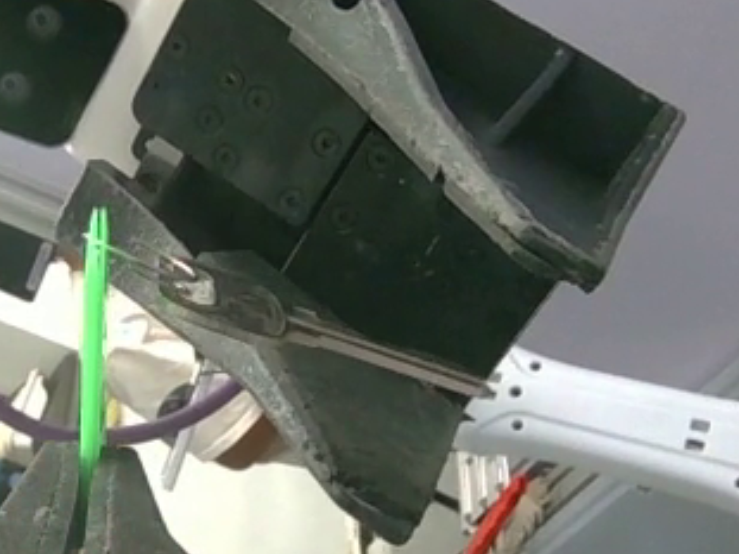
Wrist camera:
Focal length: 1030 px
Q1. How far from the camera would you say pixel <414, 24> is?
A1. 8.5 inches

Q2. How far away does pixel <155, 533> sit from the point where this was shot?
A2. 3.9 inches

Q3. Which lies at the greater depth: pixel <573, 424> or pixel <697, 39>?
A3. pixel <697, 39>

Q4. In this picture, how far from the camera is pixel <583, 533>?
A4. 38.5 inches

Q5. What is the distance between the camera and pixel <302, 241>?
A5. 9.3 inches

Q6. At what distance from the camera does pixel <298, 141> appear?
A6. 9.2 inches

